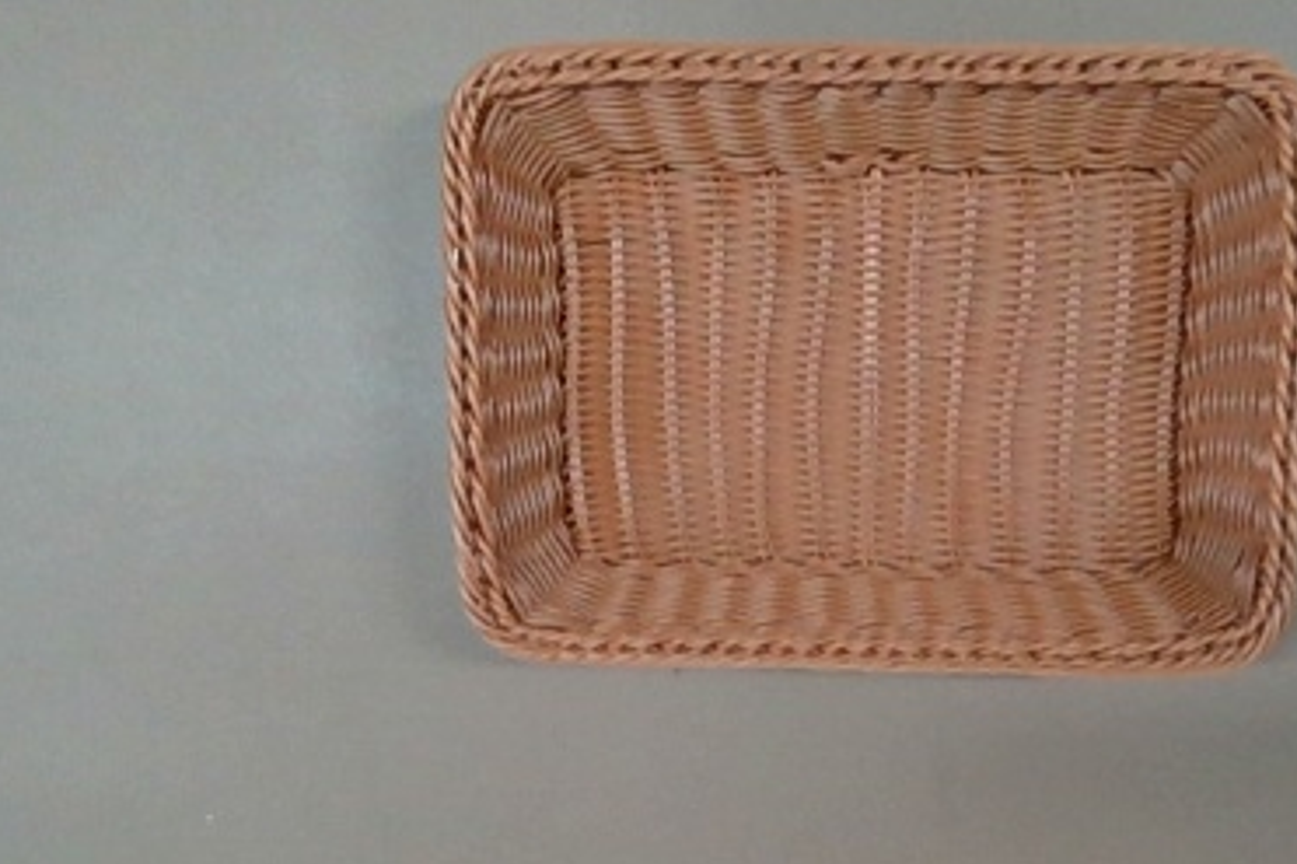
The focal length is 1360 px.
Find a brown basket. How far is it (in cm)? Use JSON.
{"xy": [879, 71], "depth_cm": 53.0}
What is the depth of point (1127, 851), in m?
0.63
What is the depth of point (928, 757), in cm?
63.1
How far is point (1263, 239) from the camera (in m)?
0.55
